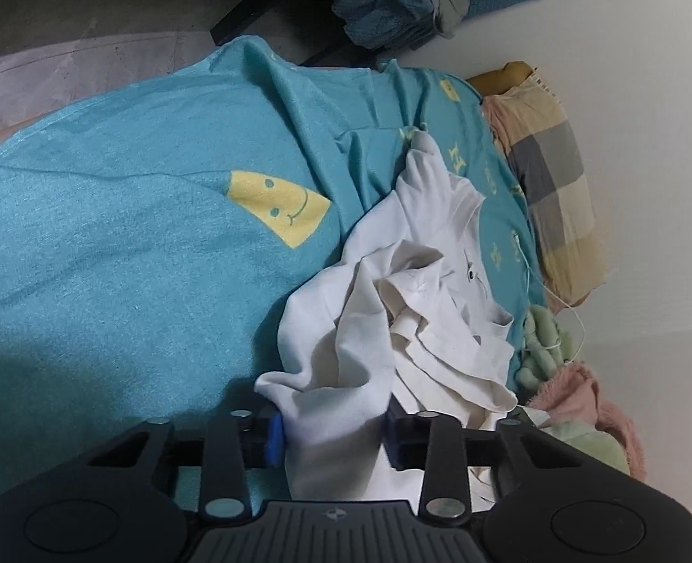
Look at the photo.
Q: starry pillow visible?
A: no
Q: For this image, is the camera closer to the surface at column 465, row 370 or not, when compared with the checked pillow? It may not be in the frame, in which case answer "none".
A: yes
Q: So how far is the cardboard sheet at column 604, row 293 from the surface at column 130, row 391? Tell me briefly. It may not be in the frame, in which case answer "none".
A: none
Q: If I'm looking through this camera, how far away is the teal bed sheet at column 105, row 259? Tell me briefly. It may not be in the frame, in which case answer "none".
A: 5.1in.
